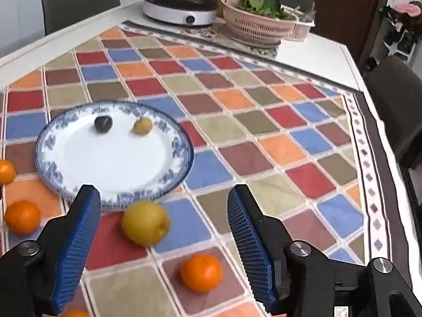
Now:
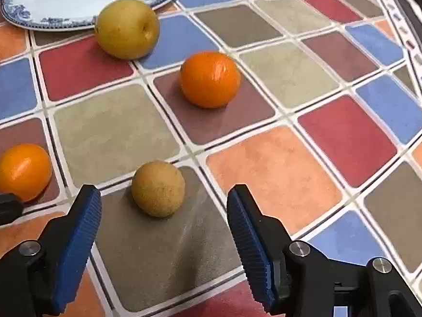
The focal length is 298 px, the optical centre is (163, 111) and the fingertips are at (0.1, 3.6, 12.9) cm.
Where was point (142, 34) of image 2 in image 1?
[157, 232]
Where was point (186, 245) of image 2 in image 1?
out of view
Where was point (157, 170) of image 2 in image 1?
out of view
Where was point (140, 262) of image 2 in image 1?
out of view
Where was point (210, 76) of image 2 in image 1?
[203, 276]
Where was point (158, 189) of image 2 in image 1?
out of view
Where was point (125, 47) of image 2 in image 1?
[143, 238]
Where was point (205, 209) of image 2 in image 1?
out of view
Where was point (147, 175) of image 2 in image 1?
out of view
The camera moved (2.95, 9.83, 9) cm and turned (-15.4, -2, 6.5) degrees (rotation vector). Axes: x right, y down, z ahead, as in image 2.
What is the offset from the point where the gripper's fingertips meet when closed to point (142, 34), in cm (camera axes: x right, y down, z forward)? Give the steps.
Same point in image 1: (157, 232)
Lens distortion: too large to triangulate
Depth ≈ 21.0 cm
Right of the camera ≈ -1.6 cm
Down from the camera ≈ -5.6 cm
Offset = (right, down, depth) − fingertips = (-1.6, -5.6, 21.0) − (0.1, 3.6, 12.9) = (-1.7, -9.2, 8.1) cm
Is that point where the fingertips would close? no
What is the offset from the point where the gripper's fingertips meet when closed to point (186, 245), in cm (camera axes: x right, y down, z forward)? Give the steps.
Same point in image 1: out of view, so can't triangulate
Depth ≈ 14.2 cm
Right of the camera ≈ 1.2 cm
Down from the camera ≈ 6.9 cm
Offset = (right, down, depth) − fingertips = (1.2, 6.9, 14.2) − (0.1, 3.6, 12.9) = (1.1, 3.3, 1.3) cm
Is that point where the fingertips would close? no
